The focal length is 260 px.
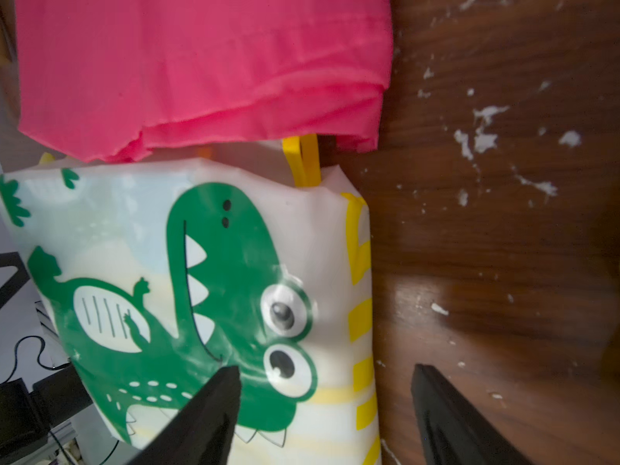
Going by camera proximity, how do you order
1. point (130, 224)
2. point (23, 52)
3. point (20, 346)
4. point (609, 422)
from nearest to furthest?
point (609, 422), point (130, 224), point (23, 52), point (20, 346)

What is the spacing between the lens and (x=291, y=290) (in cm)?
10.3

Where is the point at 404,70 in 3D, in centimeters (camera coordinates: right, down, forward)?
(3.7, -5.9, 10.3)

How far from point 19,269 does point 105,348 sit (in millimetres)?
129

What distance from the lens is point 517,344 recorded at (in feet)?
0.34

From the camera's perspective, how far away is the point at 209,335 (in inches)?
5.10

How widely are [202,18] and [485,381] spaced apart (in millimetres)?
168

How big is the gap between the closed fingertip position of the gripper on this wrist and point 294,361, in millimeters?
20

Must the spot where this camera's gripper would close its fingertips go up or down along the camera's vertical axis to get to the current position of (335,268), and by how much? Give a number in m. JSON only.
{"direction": "up", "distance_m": 0.038}

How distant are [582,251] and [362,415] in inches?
3.90

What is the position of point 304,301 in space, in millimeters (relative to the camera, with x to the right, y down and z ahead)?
(-2, 25, 103)

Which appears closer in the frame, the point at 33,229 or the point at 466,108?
the point at 466,108

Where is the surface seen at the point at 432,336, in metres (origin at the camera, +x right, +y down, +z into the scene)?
(0.055, 0.044, 0.118)

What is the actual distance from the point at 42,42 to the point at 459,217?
23.3 centimetres

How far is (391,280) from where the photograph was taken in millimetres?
124

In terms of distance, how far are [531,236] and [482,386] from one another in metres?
0.06

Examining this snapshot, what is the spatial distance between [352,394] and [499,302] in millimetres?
69

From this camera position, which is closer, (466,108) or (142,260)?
(466,108)

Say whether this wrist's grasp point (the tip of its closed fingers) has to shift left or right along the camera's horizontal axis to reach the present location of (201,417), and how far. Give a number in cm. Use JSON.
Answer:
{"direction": "left", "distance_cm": 3.2}

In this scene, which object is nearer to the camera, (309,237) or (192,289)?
(309,237)

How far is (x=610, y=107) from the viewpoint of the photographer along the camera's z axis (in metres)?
0.08

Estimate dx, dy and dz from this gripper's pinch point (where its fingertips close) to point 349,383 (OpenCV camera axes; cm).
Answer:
(1.2, 0.8, 1.5)

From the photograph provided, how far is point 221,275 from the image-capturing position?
0.381 ft

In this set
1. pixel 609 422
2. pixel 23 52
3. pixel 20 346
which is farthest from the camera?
pixel 20 346

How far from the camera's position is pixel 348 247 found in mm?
101

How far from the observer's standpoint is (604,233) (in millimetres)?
83

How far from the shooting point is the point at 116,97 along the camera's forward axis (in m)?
0.12
